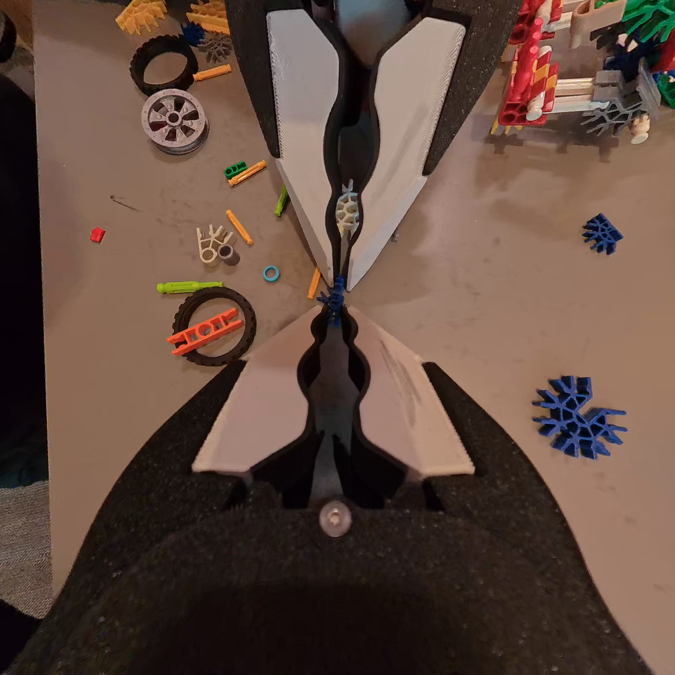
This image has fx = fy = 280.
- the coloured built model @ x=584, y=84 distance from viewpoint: 5.5in.
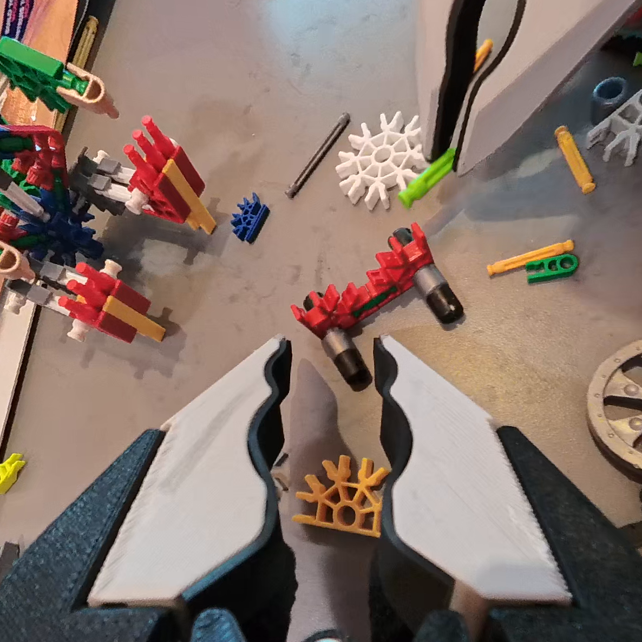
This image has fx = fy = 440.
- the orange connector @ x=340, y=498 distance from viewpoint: 5.4in.
